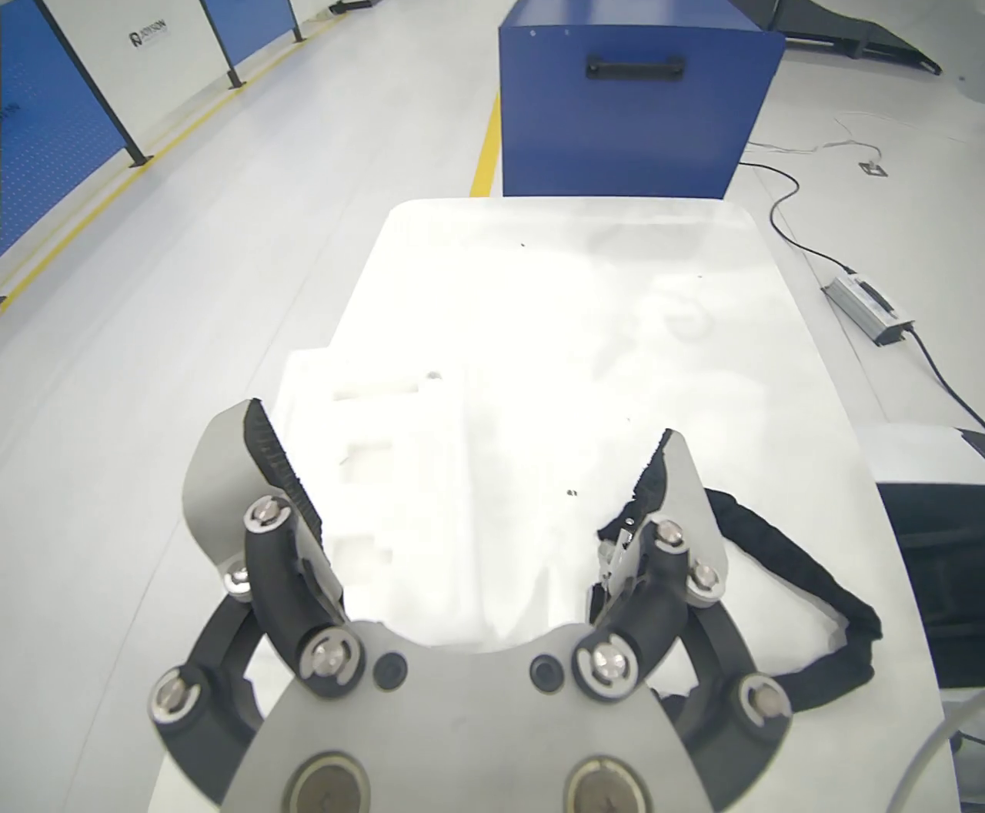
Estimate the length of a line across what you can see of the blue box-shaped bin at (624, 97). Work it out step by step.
True span: about 39.7 cm
Edge pixels: (501, 98), (762, 98)
Span in the image = 762 - 501 = 261 px
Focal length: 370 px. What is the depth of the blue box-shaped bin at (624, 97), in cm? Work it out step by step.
Distance from the camera = focal length * true span / span in the image = 370 * 39.7 / 261 = 56.3 cm
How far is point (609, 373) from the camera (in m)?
0.422
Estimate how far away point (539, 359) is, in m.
0.442
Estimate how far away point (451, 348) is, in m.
0.413
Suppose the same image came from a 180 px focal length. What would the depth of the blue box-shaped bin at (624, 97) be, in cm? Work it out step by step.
Distance from the camera = focal length * true span / span in the image = 180 * 39.7 / 261 = 27.4 cm
